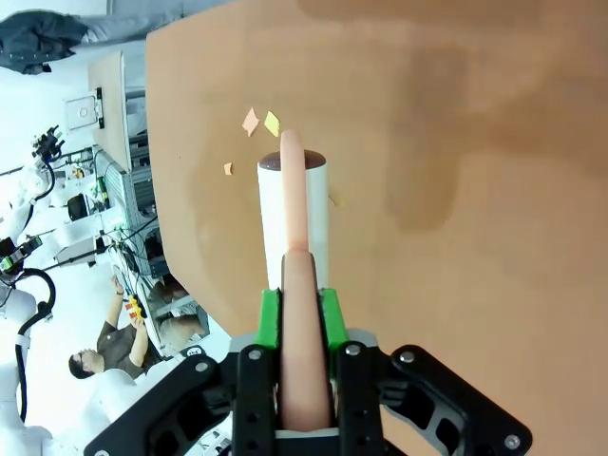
> Does the scraps @ (252,120) sit beyond the 79 centimetres mark from the camera? Answer yes or no.
No.
> Now determine: the roller @ (295,203) or the spot at pixel (417,355), which is farther from the camera?
The roller @ (295,203).
> How much distance separates the camera from the spot at pixel (487,19)?
~18.1 centimetres.
> Checking: how far is the spot at pixel (80,33) from my camera right now?
~173.5 centimetres.
> Identify the one closer to the camera: the spot at pixel (437,225) or the spot at pixel (351,201).
The spot at pixel (437,225).
> What's the range from the camera to the spot at pixel (396,163)?
~27.8 centimetres.
